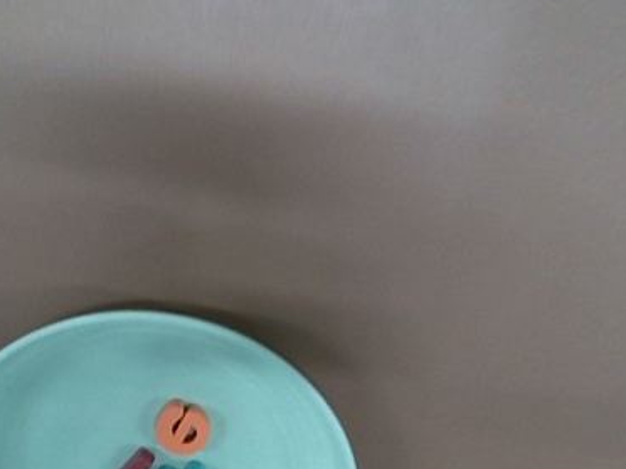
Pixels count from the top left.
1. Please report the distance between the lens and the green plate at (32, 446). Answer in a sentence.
The green plate at (32, 446) lies at roughly 0.294 m from the camera.
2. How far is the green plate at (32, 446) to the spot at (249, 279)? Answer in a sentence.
The distance from the green plate at (32, 446) to the spot at (249, 279) is 0.134 m.
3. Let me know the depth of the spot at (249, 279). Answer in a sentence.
The distance from the camera to the spot at (249, 279) is 0.289 m.
